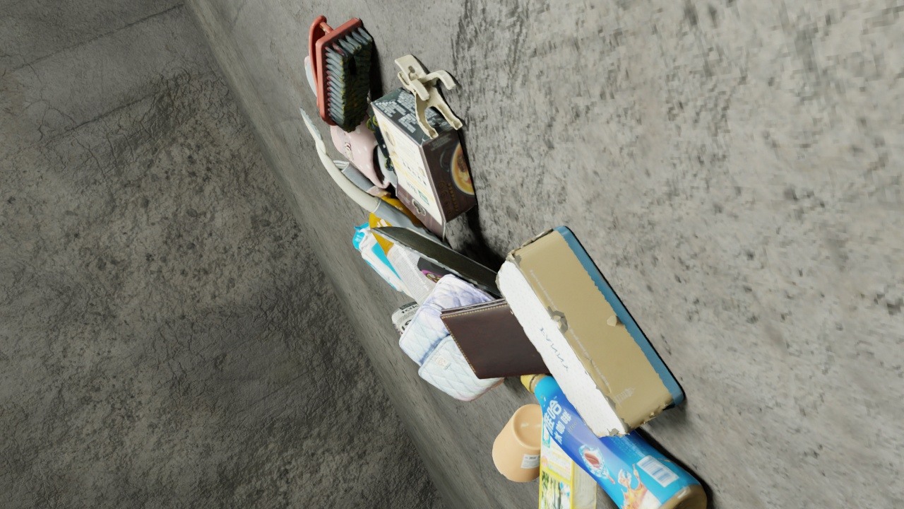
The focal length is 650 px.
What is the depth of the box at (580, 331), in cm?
53.2
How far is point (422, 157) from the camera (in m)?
0.660
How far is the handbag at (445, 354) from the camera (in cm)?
79.6
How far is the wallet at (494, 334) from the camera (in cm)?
65.5
